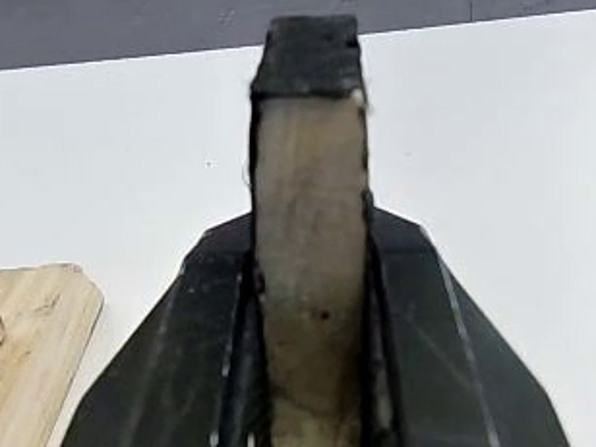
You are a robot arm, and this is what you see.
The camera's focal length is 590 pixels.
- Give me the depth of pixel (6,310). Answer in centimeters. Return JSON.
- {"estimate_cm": 22.5}
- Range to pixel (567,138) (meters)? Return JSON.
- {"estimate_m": 0.266}
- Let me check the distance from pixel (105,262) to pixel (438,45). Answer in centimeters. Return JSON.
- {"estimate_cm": 22.7}
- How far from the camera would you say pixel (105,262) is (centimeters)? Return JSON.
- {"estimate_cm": 27.4}
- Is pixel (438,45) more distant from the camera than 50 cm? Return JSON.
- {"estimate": false}
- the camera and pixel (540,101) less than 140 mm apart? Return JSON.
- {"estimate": false}
